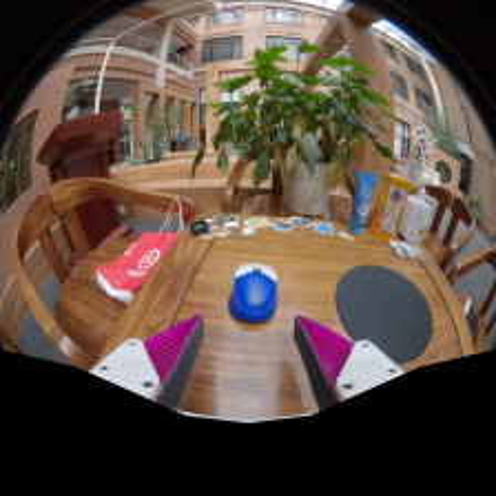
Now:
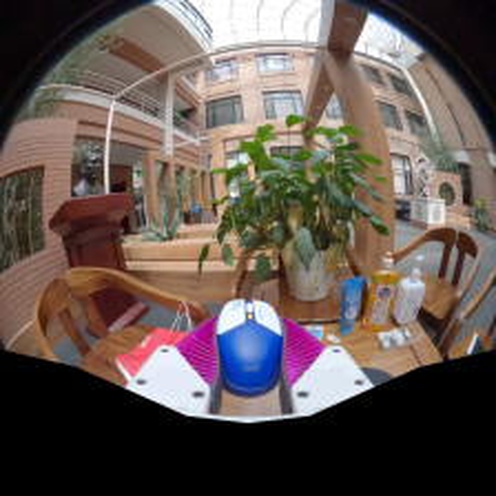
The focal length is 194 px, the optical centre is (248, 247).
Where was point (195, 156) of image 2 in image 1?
[187, 88]
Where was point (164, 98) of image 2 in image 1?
[161, 38]
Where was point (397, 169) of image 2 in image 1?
[396, 132]
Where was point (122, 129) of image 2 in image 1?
[116, 67]
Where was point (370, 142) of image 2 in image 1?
[376, 91]
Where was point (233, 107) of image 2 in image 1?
[233, 46]
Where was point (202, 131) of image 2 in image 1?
[197, 65]
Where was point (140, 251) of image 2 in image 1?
[125, 174]
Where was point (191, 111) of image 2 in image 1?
[187, 49]
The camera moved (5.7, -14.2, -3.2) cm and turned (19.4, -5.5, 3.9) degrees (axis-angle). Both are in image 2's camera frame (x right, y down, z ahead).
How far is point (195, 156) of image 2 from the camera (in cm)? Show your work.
In image 1: (187, 88)
Lens distortion: too large to triangulate
Depth ≈ 736.1 cm
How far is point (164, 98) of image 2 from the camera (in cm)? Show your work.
In image 1: (161, 38)
Lens distortion: too large to triangulate
Depth ≈ 513.6 cm
